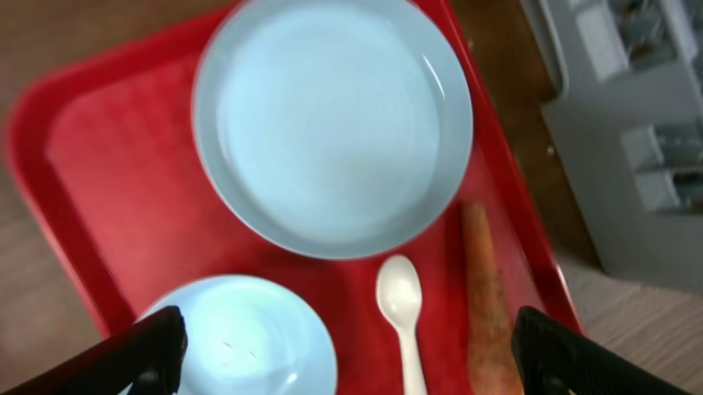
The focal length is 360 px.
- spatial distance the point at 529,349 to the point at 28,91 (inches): 11.1
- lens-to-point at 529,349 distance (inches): 3.4
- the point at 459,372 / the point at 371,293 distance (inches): 3.8
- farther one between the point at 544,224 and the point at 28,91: point at 544,224
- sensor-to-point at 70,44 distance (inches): 8.8
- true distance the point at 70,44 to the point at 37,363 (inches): 8.0
